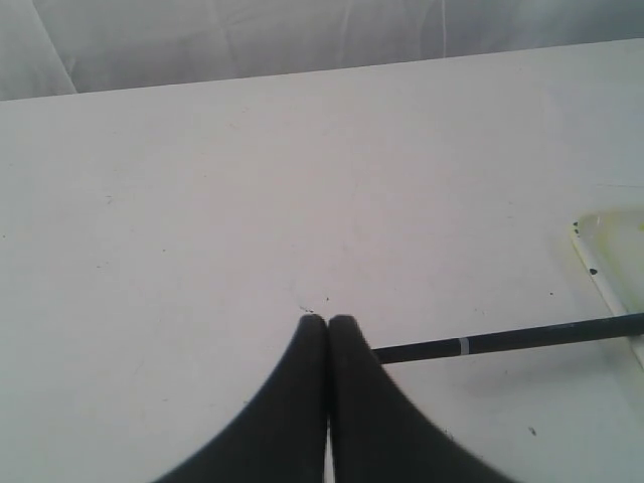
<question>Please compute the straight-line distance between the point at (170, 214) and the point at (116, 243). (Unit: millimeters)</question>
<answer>approx 51 mm</answer>
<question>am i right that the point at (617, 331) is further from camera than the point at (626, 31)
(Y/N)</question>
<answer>N</answer>
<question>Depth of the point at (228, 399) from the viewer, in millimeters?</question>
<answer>Roughly 286 mm from the viewpoint.</answer>
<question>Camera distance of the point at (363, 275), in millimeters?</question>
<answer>The point at (363, 275) sits about 356 mm away.</answer>
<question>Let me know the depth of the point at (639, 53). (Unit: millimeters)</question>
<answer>The camera is 630 mm from the point at (639, 53).</answer>
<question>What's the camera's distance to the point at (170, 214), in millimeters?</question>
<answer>About 445 mm from the camera.</answer>
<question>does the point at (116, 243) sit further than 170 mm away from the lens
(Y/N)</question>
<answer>Y</answer>
